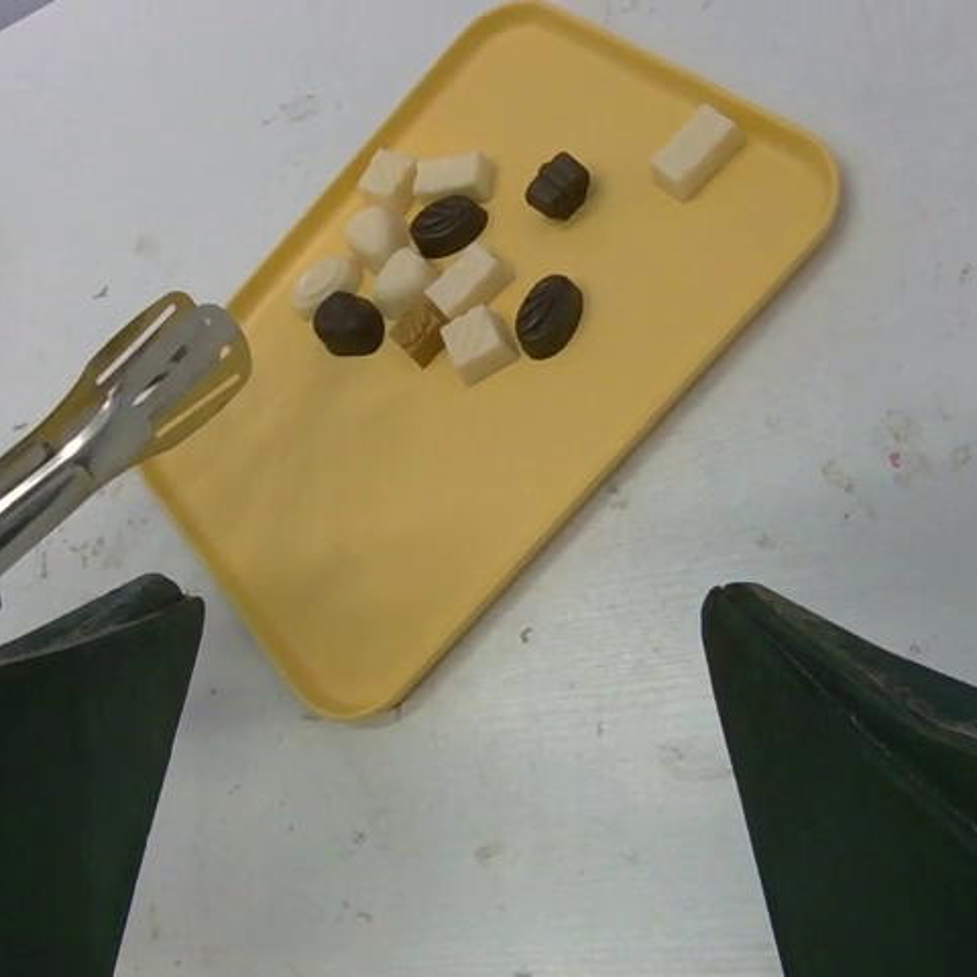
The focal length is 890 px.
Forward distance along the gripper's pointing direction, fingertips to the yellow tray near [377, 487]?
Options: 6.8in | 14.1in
6.8in
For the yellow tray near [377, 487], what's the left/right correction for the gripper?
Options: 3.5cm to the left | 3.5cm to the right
3.5cm to the left
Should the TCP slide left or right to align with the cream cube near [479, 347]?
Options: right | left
right
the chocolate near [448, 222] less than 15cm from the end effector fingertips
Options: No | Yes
No
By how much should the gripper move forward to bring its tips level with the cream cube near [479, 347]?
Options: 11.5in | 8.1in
8.1in
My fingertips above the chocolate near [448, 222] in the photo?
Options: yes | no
no
